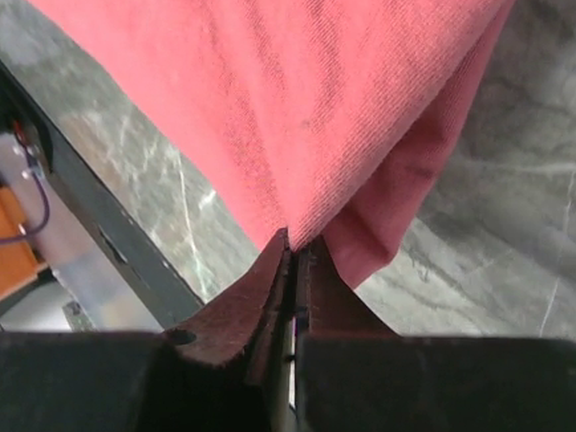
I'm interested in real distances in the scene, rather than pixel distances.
The point at <238, 257> is how far from the point at <0, 276>? ~849 mm
Taking depth into account, what's the distance between the point at <197, 130> and the point at <112, 15>? It comes to 60 mm.
How far is the point at <0, 276> from where the picture was taken? The camera is 984 mm from the point at <0, 276>.
